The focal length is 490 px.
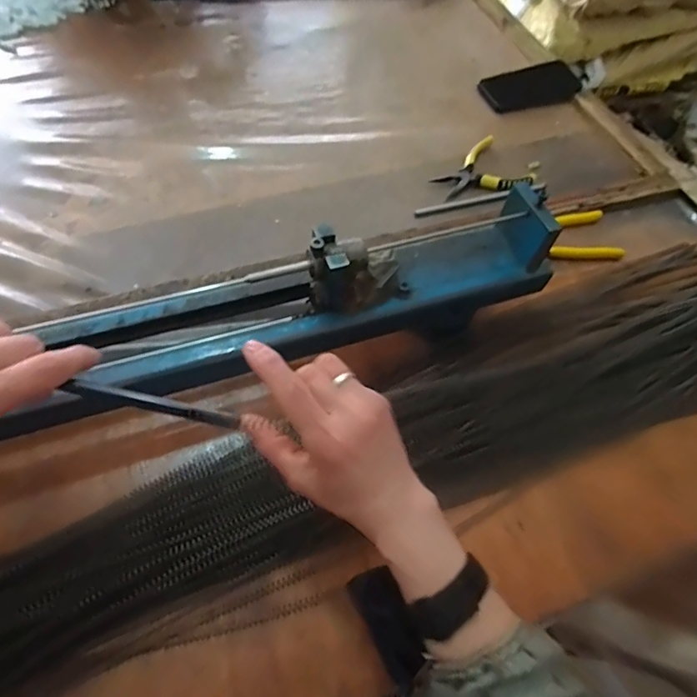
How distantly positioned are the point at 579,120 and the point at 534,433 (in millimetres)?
585

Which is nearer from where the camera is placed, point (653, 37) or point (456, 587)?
point (456, 587)

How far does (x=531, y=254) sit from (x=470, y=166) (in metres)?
0.278

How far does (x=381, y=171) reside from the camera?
69.9 centimetres

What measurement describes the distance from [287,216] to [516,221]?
0.299 meters

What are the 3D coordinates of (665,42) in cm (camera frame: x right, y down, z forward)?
(100.8, -97.4, 154.2)

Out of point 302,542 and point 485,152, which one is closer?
point 302,542

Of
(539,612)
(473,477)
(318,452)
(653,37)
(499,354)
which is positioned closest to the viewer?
(318,452)

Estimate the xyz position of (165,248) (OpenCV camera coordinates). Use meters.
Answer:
(-0.226, -0.123, 0.599)

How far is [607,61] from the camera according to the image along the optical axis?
155.4cm

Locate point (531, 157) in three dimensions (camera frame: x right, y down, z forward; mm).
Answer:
(279, -291, 741)

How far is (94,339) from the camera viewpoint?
43.2cm

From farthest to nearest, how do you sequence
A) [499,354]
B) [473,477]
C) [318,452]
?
[499,354], [473,477], [318,452]

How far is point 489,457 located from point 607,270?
32.2 cm

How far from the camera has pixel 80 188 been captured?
0.640 metres

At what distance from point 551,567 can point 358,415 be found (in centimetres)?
26.9

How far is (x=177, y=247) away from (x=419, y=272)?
0.308 metres

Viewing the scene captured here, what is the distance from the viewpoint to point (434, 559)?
319mm

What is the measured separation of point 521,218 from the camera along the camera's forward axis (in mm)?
486

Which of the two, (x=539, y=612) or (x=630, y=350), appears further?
(x=630, y=350)

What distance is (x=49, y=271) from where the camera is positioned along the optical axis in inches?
22.50

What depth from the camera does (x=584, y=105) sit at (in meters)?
0.821

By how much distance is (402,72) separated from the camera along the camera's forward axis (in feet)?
2.764
